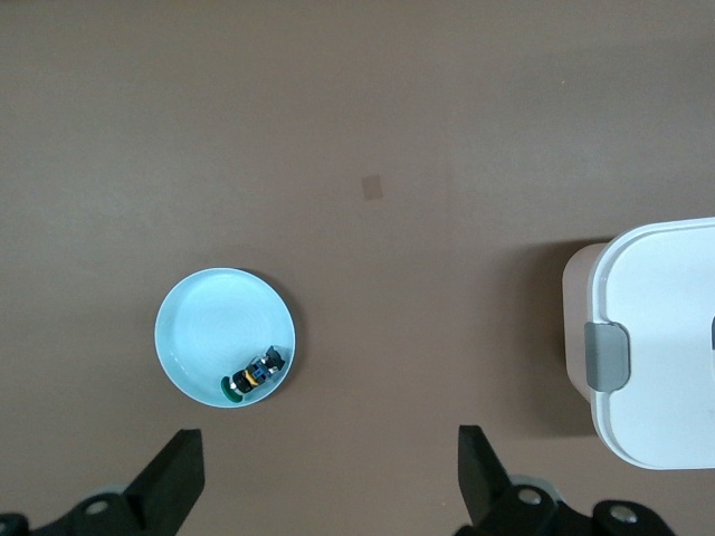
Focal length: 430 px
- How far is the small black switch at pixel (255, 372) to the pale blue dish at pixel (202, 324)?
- approx. 4.1 inches
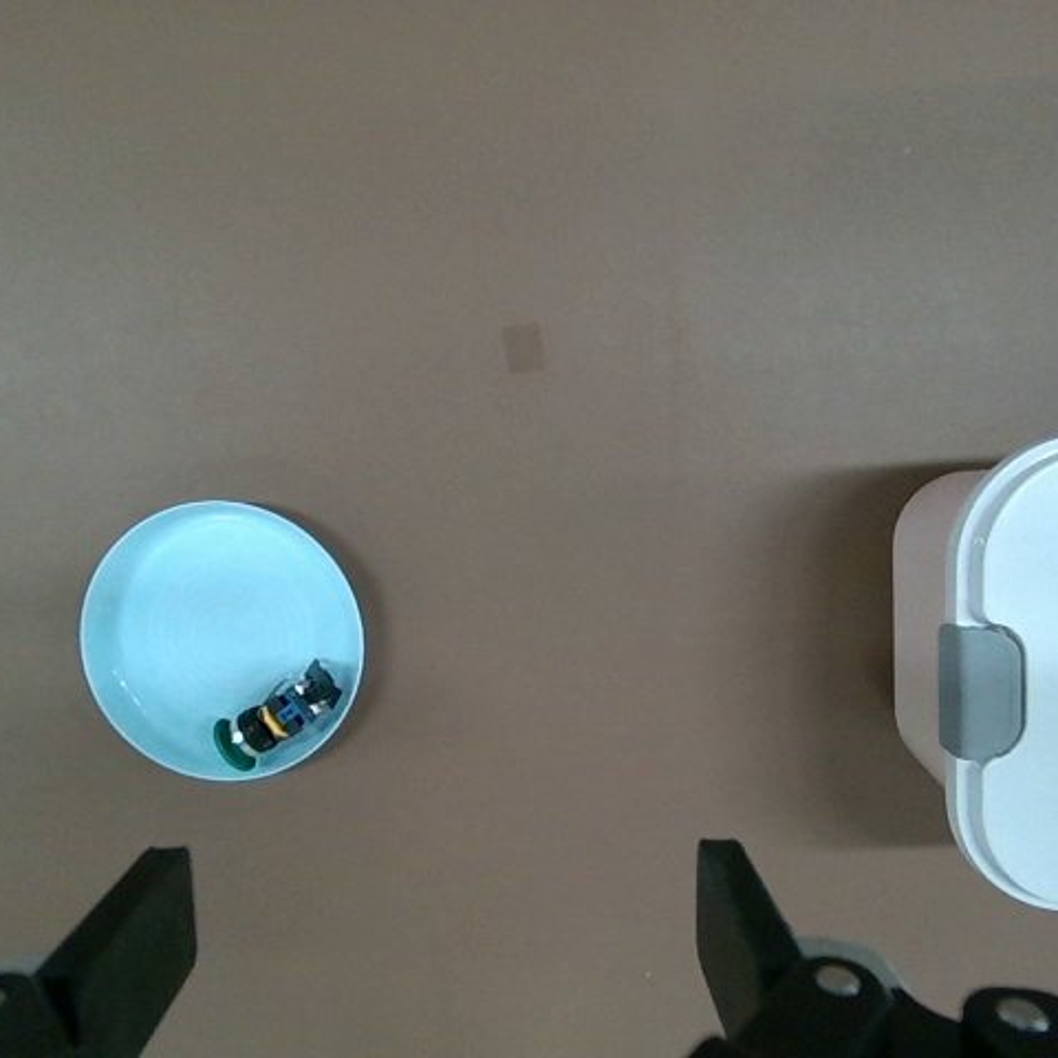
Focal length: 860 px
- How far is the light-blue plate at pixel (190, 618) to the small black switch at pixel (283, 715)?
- approx. 3.8 inches
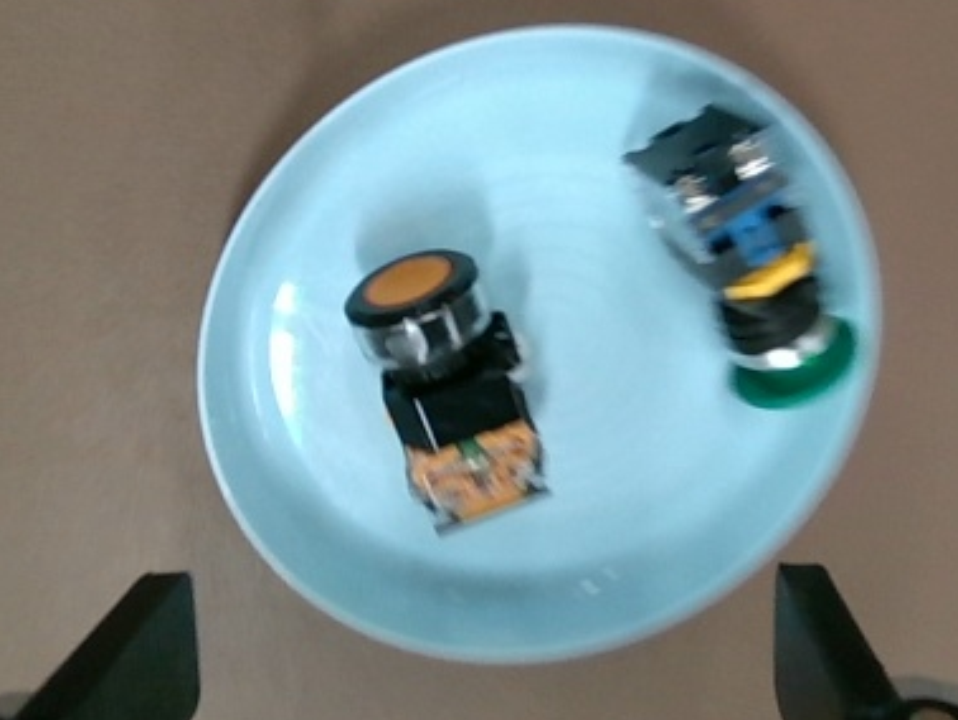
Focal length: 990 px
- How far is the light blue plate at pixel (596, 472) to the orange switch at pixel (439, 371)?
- approx. 3.1 inches
